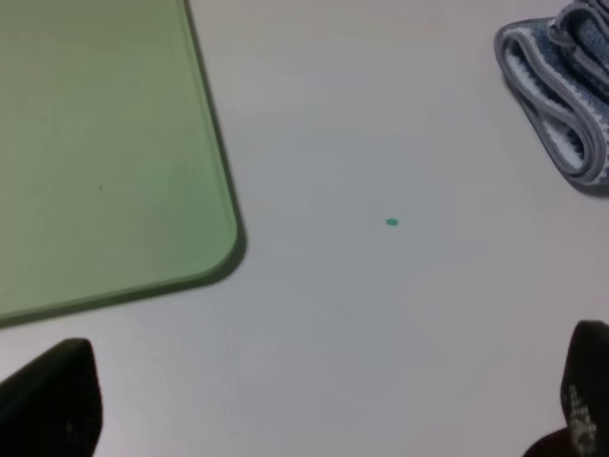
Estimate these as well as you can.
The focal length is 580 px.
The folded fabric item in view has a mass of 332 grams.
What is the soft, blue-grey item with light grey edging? It is a folded cloth, such as a small towel.
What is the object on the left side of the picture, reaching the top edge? A green tray or board
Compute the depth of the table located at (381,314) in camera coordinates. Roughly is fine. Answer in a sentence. The table located at (381,314) sits 15 inches from the camera.
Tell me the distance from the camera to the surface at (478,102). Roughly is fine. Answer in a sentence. The surface at (478,102) lies at roughly 18 inches from the camera.
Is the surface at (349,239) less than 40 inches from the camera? Yes.
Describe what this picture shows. A pale surface holds a green tray or board with rounded corners and a folded grey-blue cloth, with dark gripper parts showing at the bottom corners.
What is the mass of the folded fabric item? 332 grams
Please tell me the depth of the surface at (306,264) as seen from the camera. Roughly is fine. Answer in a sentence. Looking through the camera, the surface at (306,264) is about 15 inches away.
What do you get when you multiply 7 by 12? Multiplying 7 by 12 gives 84.
